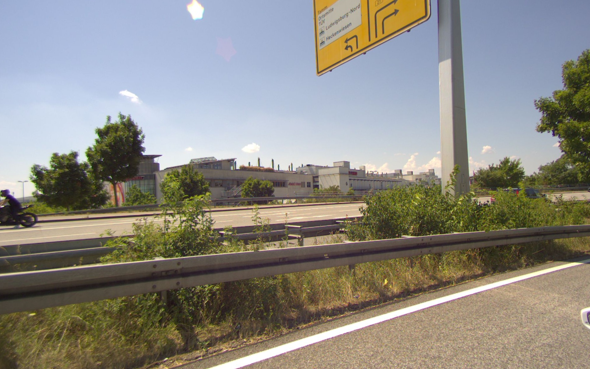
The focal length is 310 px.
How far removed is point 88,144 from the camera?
2583cm

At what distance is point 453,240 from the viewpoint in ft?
18.1

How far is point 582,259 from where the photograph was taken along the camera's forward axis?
250 inches

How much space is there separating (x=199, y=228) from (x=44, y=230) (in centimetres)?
1045

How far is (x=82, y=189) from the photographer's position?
1204 inches

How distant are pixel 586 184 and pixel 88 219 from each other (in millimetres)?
77519

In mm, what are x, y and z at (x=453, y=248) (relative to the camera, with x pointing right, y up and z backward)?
(3007, -1175, -5827)

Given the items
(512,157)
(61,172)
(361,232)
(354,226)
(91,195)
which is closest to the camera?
(354,226)

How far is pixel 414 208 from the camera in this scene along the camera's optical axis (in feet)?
20.7

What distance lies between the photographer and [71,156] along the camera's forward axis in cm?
3001

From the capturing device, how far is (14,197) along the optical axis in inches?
535

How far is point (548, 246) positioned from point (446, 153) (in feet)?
10.8

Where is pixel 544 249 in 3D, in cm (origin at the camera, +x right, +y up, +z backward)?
(590, -149, -724)

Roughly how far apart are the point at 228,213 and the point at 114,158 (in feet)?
42.8

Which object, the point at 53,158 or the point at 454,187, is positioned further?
the point at 53,158

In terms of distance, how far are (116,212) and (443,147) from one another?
18.7 meters

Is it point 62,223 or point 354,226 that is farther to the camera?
point 62,223

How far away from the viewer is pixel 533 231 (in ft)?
23.3

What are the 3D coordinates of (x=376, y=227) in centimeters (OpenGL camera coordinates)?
(163, -82, -616)

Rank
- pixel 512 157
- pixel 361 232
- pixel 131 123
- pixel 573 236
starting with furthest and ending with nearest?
pixel 512 157 > pixel 131 123 > pixel 573 236 > pixel 361 232

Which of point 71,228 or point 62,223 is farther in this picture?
point 62,223

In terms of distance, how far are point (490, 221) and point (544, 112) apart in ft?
40.8

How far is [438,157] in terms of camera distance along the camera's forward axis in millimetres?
7428
